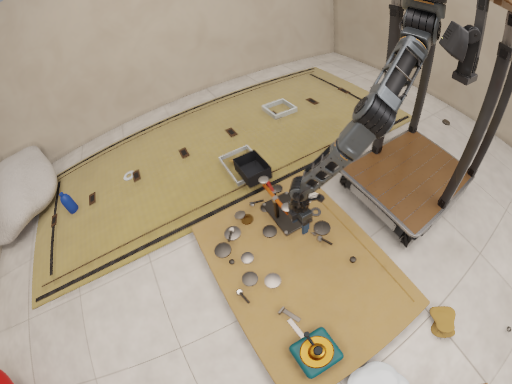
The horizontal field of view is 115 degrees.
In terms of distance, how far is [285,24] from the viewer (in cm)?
253.9

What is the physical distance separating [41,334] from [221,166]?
1.607 metres

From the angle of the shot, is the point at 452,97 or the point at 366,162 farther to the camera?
the point at 452,97

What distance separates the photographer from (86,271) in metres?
1.222

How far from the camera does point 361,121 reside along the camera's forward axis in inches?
23.66

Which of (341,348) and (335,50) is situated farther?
(335,50)

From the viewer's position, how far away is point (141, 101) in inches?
92.92

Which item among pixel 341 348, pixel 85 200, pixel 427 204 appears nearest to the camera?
pixel 341 348

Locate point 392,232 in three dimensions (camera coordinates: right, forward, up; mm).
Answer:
(707, 1183, -210)

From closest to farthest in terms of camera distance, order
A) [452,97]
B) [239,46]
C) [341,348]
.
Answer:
[341,348], [452,97], [239,46]

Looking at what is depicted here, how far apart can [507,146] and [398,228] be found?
1.740 meters

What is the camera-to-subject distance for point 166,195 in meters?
1.556

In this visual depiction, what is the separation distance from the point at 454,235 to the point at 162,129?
2329 mm

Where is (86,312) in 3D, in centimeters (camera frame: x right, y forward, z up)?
(-91.5, 106.0, -65.1)

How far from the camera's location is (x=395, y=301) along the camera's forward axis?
0.894 metres

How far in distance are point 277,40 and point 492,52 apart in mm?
2311

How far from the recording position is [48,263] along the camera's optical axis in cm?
127.8

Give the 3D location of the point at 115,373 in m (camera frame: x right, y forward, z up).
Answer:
(-0.648, 0.843, -0.838)

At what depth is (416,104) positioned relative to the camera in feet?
4.397

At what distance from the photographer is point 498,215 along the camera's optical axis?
1.096m

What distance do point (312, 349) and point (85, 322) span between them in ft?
3.743

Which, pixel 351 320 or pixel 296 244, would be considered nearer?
pixel 351 320

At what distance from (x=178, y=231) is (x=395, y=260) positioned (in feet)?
3.734
